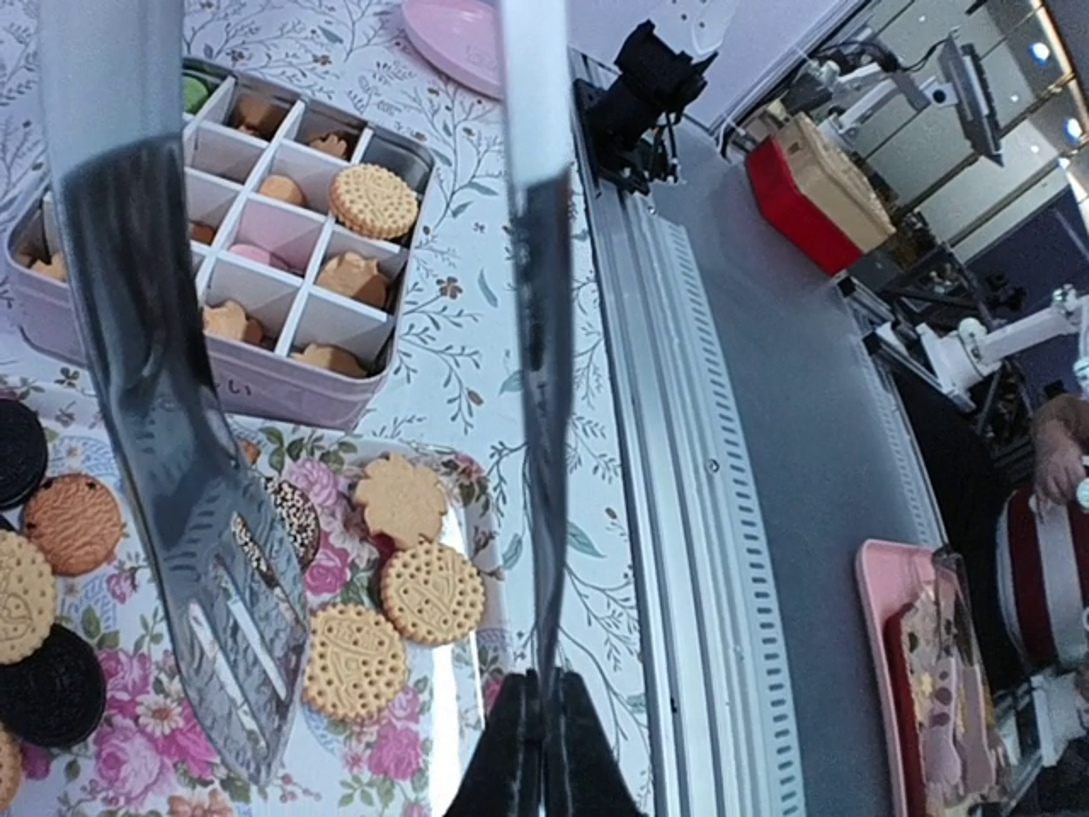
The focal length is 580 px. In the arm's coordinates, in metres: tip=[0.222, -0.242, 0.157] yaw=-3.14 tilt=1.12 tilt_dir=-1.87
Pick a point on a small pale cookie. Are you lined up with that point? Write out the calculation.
Small pale cookie: pixel (358, 668)
Where the gripper would land if lowered vertically: (347, 709)
Error right in the picture ≈ 0.003 m
Error up in the picture ≈ 0.017 m
Picture right, in the arm's axes = (cos(yaw), sin(yaw)) = (cos(-3.14), sin(-3.14)) = (-1.000, -0.002)
Picture up, in the arm's axes = (-sin(yaw), cos(yaw)) = (0.002, -1.000)
Move = error right × picture right + error up × picture up = 0.003 × (-1.000, -0.002) + 0.017 × (0.002, -1.000) = (-0.003, -0.017) m
New position = tip + move = (0.222, -0.242) + (-0.003, -0.017) = (0.219, -0.259) m
Length of the move = √((-0.003)² + (-0.017)²) = 0.017 m
Lined up (within 0.02 m)? 0.017 < 0.02, so yes
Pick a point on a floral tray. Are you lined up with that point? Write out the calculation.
Floral tray: pixel (148, 761)
Where the gripper would land if lowered vertically: (347, 709)
Error right in the picture ≈ -0.075 m
Error up in the picture ≈ -0.035 m
Picture right, in the arm's axes = (cos(yaw), sin(yaw)) = (cos(-3.14), sin(-3.14)) = (-1.000, -0.002)
Picture up, in the arm's axes = (-sin(yaw), cos(yaw)) = (0.002, -1.000)
Move = error right × picture right + error up × picture up = -0.075 × (-1.000, -0.002) + (-0.035) × (0.002, -1.000) = (0.075, 0.035) m
New position = tip + move = (0.222, -0.242) + (0.075, 0.035) = (0.297, -0.207) m
Length of the move = √(0.075² + 0.035²) = 0.083 m
Lined up (within 0.02 m)? 0.083 ≥ 0.02, so no
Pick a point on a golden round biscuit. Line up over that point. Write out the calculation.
Golden round biscuit: pixel (74, 514)
Where the gripper would land if lowered vertically: (347, 709)
Error right in the picture ≈ -0.123 m
Error up in the picture ≈ 0.049 m
Picture right, in the arm's axes = (cos(yaw), sin(yaw)) = (cos(-3.14), sin(-3.14)) = (-1.000, -0.002)
Picture up, in the arm's axes = (-sin(yaw), cos(yaw)) = (0.002, -1.000)
Move = error right × picture right + error up × picture up = -0.123 × (-1.000, -0.002) + 0.049 × (0.002, -1.000) = (0.123, -0.049) m
New position = tip + move = (0.222, -0.242) + (0.123, -0.049) = (0.345, -0.291) m
Length of the move = √(0.123² + (-0.049)²) = 0.132 m
Lined up already (within 0.02 m)? 0.132 ≥ 0.02, so no
